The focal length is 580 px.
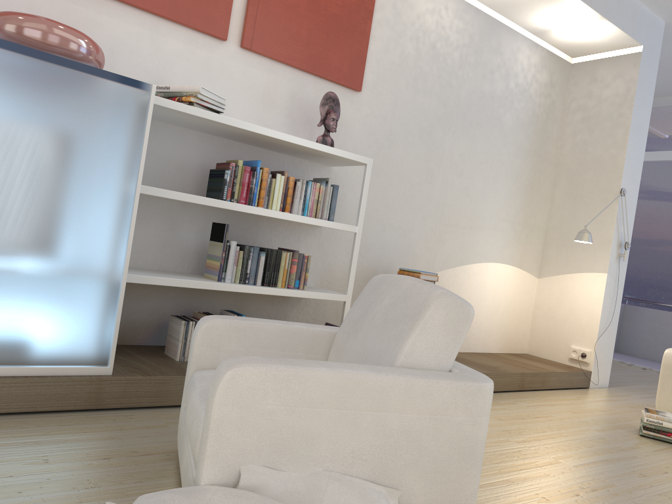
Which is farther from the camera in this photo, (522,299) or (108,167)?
(522,299)

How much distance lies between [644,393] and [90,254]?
5.27 m

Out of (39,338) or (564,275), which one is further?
(564,275)

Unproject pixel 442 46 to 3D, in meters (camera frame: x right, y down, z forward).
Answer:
(0.89, -1.71, 4.84)

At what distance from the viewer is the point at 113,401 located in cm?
276

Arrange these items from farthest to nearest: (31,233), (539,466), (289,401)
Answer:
(539,466)
(31,233)
(289,401)

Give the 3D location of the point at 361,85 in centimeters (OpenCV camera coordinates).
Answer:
(19, -123, 432)

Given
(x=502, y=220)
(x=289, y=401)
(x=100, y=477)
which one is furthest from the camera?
(x=502, y=220)

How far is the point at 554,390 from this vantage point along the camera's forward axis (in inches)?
199

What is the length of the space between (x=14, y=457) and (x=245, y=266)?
1643 mm

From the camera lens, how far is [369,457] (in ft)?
5.59

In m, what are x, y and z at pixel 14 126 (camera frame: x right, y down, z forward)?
(-1.34, -0.52, 2.43)

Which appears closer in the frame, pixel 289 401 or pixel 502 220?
pixel 289 401

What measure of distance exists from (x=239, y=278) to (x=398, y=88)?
6.98ft

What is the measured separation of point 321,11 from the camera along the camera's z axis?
4042 millimetres

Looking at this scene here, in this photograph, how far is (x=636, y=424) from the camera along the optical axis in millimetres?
4206

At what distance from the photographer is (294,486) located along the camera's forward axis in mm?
1613

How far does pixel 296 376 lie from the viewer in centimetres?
163

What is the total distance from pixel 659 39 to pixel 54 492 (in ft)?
20.2

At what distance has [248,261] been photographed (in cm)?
349

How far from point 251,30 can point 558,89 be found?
3.54 metres

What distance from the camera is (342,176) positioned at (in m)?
4.34

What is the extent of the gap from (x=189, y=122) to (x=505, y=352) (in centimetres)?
391
